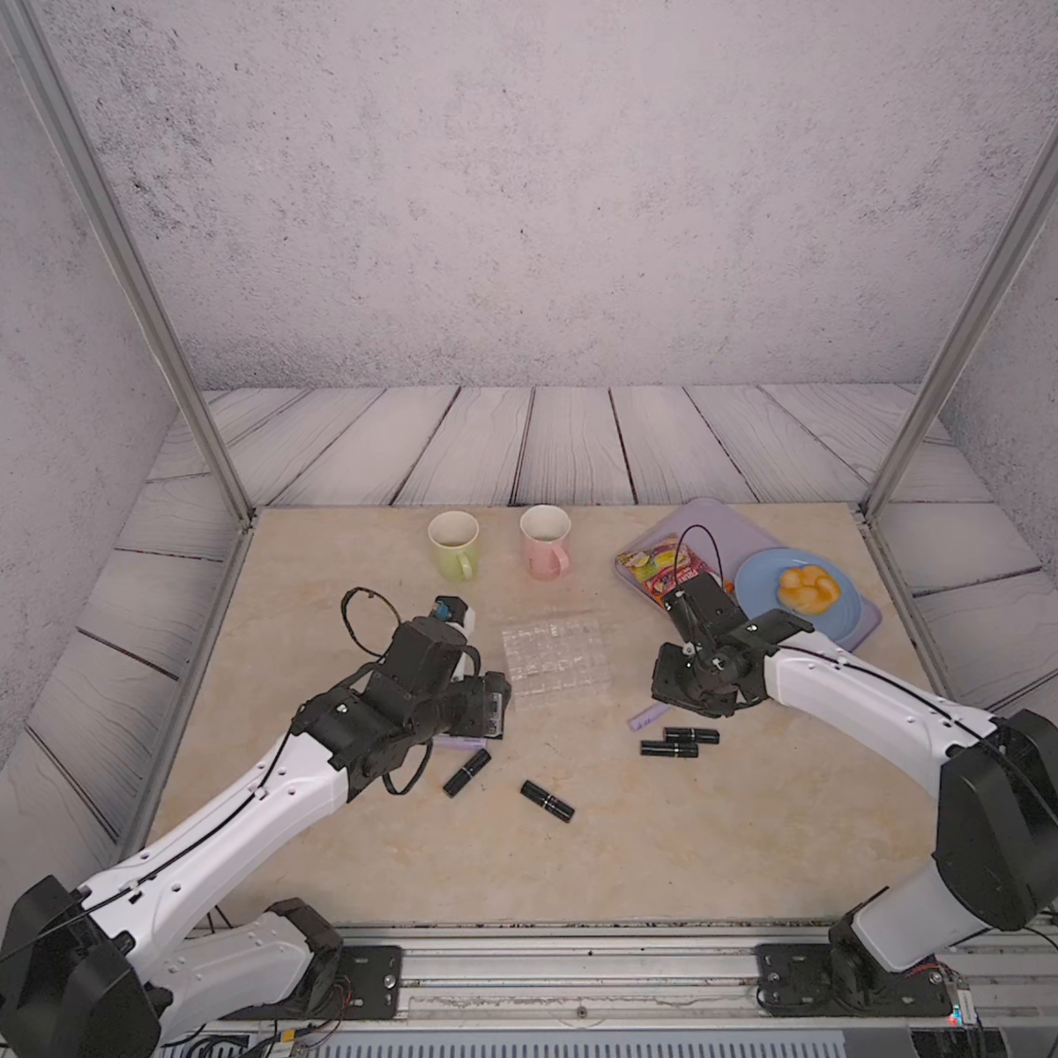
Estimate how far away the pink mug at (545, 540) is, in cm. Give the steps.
Opposite edges: (545, 502), (545, 579)
Actual span ≈ 12.4 cm
Apparent span = 579 - 502 = 77 px
Focal length ≈ 670 px
Distance from the camera = focal length × actual span / apparent span = 670 × 12.4 / 77 = 107.9 cm
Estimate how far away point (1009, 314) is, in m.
0.92
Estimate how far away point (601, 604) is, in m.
1.10
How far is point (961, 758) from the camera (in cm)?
45.7
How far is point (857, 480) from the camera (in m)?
1.23
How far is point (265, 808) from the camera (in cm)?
48.5
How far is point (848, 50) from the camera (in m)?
0.75
